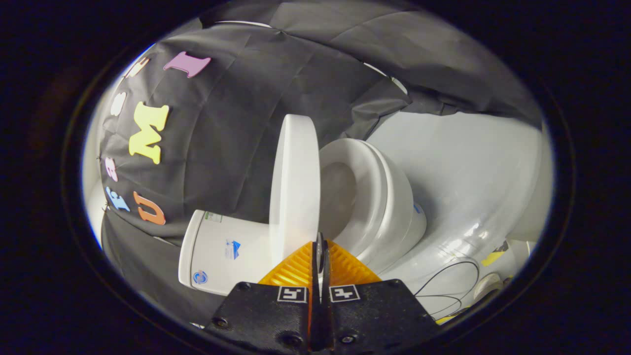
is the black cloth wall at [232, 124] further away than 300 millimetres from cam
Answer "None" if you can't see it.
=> Yes.
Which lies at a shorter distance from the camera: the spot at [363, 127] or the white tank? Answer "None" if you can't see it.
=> The white tank.
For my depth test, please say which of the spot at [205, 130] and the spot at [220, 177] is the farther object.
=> The spot at [220, 177].
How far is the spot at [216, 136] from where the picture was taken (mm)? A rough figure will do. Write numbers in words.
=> Seven hundred thirty-five millimetres.
